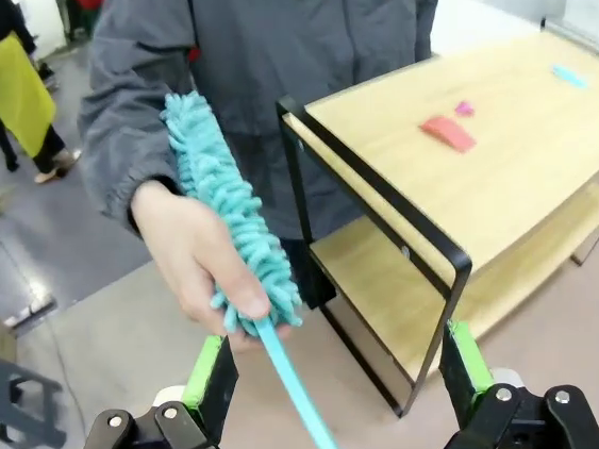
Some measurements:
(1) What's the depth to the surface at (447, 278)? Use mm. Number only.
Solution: 192
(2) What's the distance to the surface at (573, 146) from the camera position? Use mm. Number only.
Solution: 247
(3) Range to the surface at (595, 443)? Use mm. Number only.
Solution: 62
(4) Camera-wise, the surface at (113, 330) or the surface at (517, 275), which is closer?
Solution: surface at (517, 275)
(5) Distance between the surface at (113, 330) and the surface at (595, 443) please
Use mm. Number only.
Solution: 1910
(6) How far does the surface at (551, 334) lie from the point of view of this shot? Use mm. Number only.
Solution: 474
